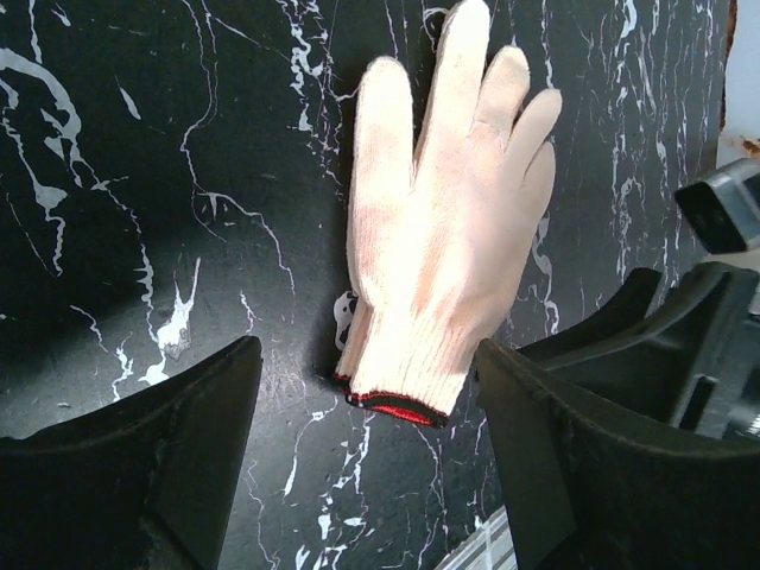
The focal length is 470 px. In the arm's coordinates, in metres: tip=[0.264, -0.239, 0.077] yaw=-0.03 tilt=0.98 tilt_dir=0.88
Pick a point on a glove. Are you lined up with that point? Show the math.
Glove: pixel (444, 214)
Where the gripper would land if lowered straight down: (267, 316)
Offset right in the image ≈ 0.089 m
Offset up in the image ≈ 0.044 m
Image right, in the arm's axes = (cos(yaw), sin(yaw)) = (cos(-0.03), sin(-0.03)) = (1.000, -0.030)
Image up, in the arm's axes = (-sin(yaw), cos(yaw)) = (0.030, 1.000)
Move = offset right * image right + offset up * image up = 0.089 * (1.000, -0.030) + 0.044 * (0.030, 1.000) = (0.090, 0.041) m
Goal = tip + move = (0.264, -0.239) + (0.090, 0.041) = (0.354, -0.198) m
Length of the move = sqrt(0.090^2 + 0.041^2) = 0.099 m
Lined up (within 0.02 m)? 0.099 >= 0.02, so no
